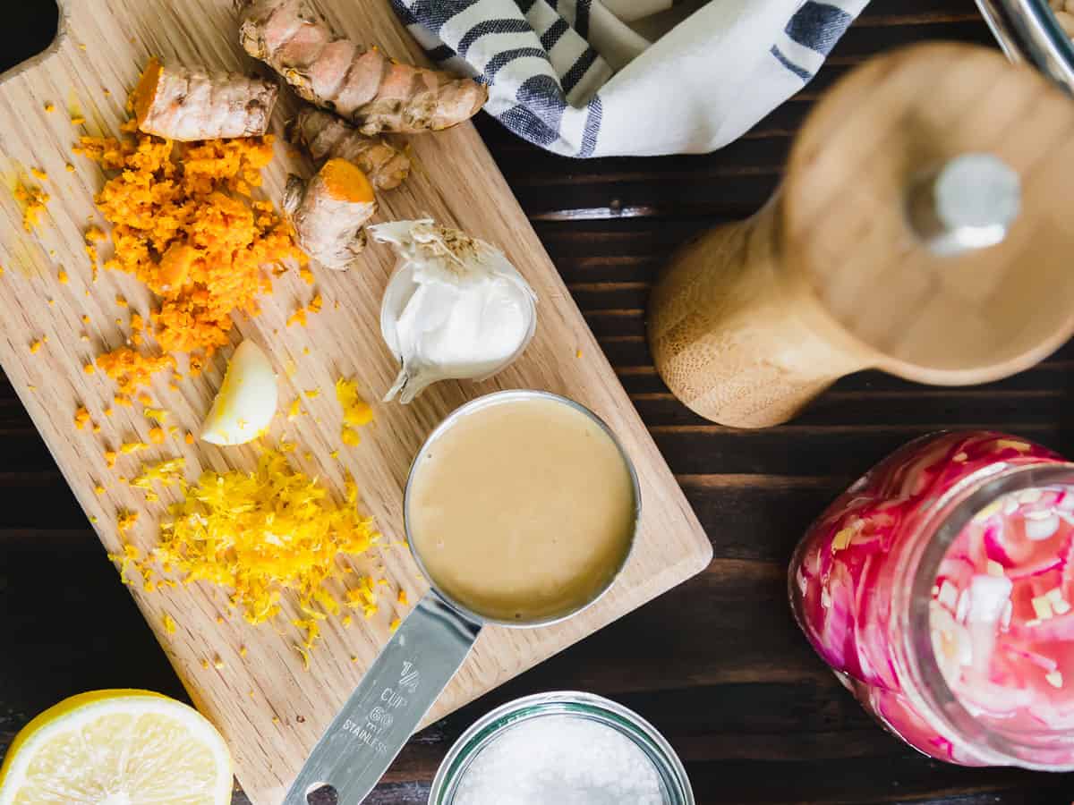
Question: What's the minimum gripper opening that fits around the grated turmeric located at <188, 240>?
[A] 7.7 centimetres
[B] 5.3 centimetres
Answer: B

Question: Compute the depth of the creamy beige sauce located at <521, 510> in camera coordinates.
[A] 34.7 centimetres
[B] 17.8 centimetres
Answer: A

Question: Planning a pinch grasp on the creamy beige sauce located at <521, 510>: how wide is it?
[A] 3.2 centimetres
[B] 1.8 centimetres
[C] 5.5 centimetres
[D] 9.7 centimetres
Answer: C

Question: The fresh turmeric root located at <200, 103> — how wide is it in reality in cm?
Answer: 1.7 centimetres

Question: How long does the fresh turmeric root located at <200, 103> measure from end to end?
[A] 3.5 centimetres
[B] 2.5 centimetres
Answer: A

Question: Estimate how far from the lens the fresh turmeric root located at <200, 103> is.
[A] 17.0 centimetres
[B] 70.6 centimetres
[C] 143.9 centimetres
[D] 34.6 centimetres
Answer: D

